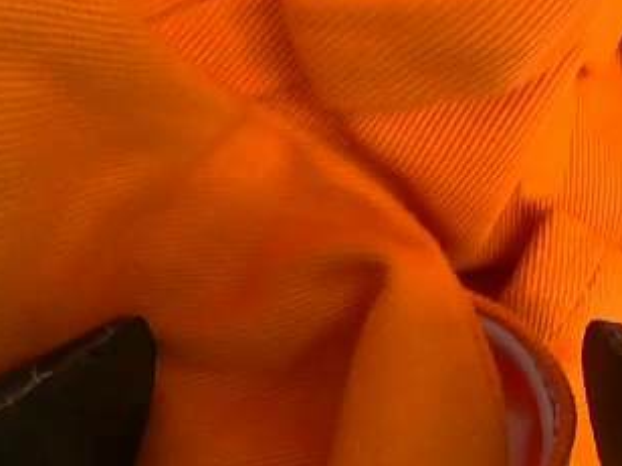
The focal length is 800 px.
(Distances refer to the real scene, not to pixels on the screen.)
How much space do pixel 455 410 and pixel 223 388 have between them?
0.048m

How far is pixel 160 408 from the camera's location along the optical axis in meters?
0.150

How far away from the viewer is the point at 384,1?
125mm

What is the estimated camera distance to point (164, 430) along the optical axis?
0.148 m

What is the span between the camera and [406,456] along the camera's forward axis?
0.122m

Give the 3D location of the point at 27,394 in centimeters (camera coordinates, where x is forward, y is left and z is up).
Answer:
(10.8, 3.7, -2.1)

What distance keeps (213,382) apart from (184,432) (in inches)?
0.41

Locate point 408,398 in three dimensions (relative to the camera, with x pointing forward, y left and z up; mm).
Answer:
(126, -16, -27)

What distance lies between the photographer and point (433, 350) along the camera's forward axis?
130mm

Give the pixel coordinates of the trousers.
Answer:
(366,61)

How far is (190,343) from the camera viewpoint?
15.0 cm

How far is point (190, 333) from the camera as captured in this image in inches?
5.90

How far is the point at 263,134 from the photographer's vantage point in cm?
14.5
